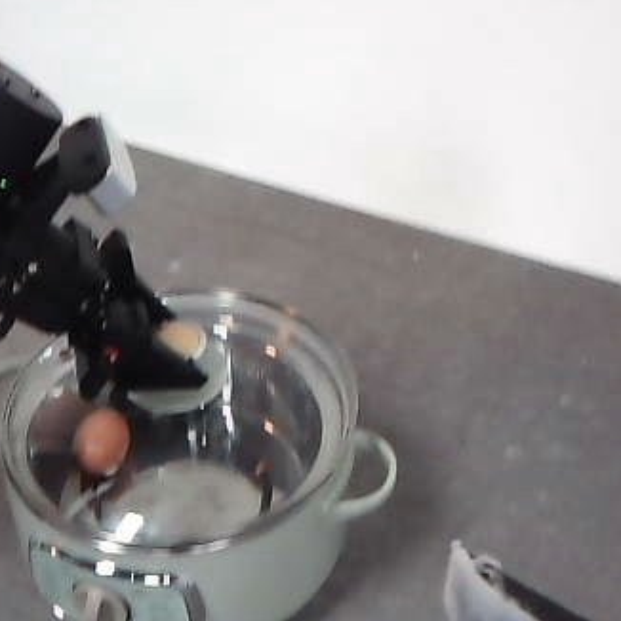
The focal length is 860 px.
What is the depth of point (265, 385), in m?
0.636
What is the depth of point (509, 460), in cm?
70.5
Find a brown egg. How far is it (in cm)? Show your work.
Position in the image: (103, 437)
Endpoints: (87, 471), (116, 412)
Size in the image = √((116 - 87)² + (471 - 412)²) = 66 px
Real size ≈ 5.0 cm
Depth = focal length · real size / size in the image = 860 · 5.0 / 66 = 65.2 cm
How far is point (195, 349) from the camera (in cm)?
54.8
